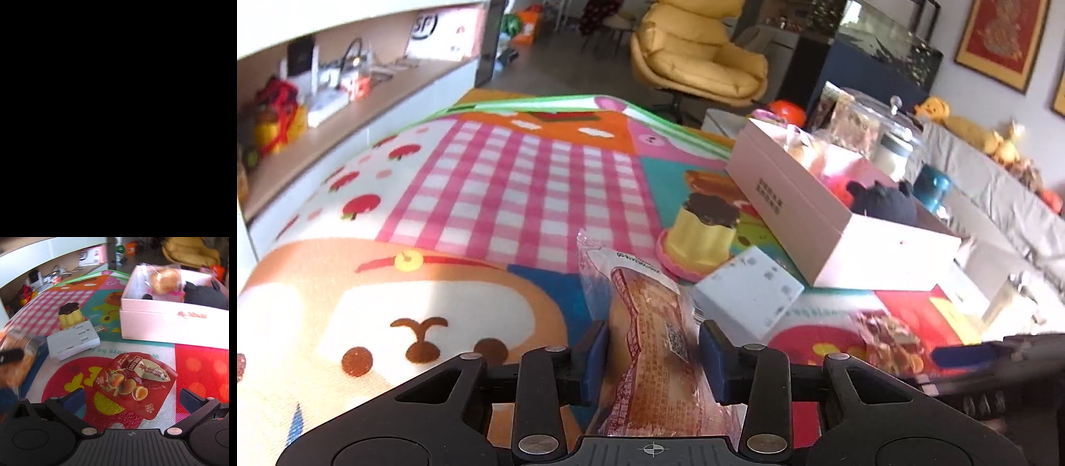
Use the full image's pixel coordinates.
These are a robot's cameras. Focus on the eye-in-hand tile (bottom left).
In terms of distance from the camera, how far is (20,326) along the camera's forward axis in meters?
0.29

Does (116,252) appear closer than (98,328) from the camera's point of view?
No

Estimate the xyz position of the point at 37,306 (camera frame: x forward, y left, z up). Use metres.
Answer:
(0.337, 0.211, 0.121)

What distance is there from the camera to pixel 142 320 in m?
0.19

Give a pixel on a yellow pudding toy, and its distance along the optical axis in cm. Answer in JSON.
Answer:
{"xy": [70, 317], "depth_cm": 21.9}

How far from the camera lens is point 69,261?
4.999ft

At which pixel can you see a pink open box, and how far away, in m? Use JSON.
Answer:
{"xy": [178, 320], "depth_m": 0.173}

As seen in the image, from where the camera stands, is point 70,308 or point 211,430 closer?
point 211,430

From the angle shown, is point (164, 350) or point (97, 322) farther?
point (97, 322)

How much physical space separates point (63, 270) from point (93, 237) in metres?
0.55

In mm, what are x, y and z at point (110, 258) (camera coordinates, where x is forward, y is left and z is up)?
(1941, 108, 1471)

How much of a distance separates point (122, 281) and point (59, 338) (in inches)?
11.32

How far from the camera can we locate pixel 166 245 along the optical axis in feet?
4.34

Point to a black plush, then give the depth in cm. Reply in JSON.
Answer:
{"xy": [205, 295], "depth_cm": 18.2}

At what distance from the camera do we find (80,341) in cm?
19.9

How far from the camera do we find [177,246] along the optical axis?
1374 mm

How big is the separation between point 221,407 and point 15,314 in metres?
0.48

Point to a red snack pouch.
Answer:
(135,381)

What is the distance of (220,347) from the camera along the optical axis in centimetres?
18.5

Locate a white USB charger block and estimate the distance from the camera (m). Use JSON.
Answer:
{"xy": [73, 342], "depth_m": 0.199}

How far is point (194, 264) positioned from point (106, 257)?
119.6cm

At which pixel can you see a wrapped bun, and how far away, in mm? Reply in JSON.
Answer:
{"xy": [165, 278], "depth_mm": 255}

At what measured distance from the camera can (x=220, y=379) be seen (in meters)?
0.15
